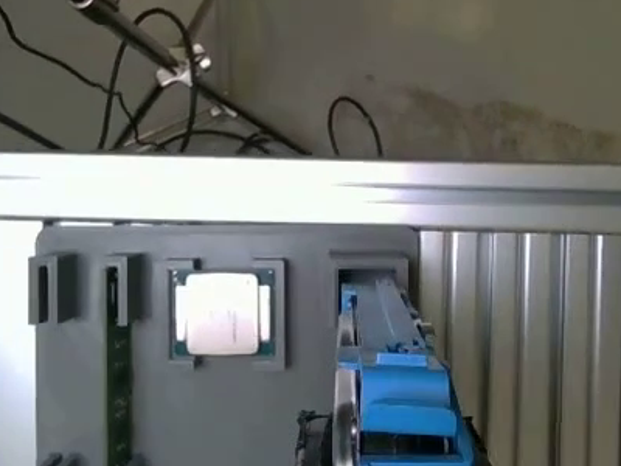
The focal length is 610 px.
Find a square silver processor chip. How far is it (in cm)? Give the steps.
Location: (219, 306)
Edges: (176, 313), (267, 313)
Apparent size = 267 - 176 = 91 px
True size: about 4.8 cm
Distance from the camera = focal length * true size / apparent size = 610 * 4.8 / 91 = 32.2 cm
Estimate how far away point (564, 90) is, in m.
1.19
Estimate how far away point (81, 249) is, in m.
0.33
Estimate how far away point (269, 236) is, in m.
0.33
